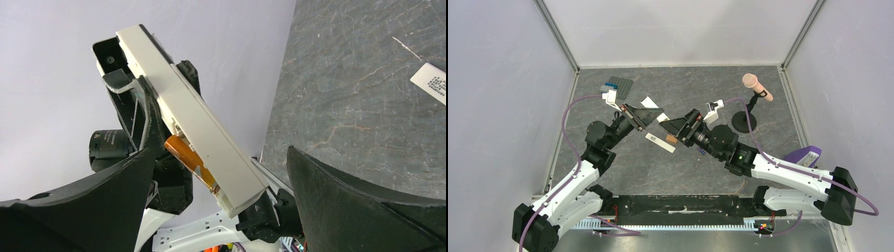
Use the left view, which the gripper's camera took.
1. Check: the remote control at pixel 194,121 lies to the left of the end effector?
yes
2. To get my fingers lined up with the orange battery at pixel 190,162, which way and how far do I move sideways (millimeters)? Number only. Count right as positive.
-17
